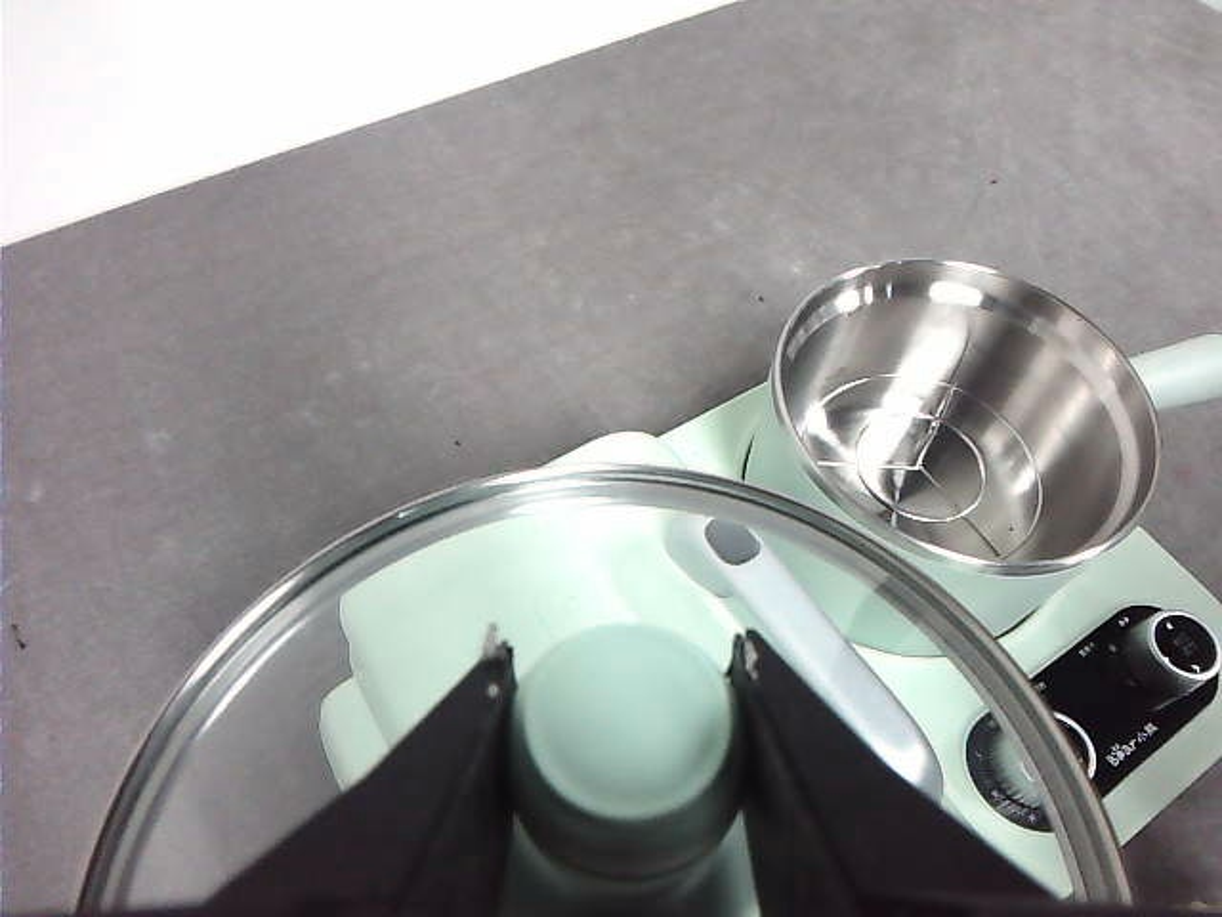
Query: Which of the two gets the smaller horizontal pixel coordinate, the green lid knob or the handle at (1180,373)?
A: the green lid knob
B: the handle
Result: A
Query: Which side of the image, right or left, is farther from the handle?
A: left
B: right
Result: A
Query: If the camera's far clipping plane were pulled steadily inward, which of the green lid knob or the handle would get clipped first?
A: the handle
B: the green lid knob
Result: A
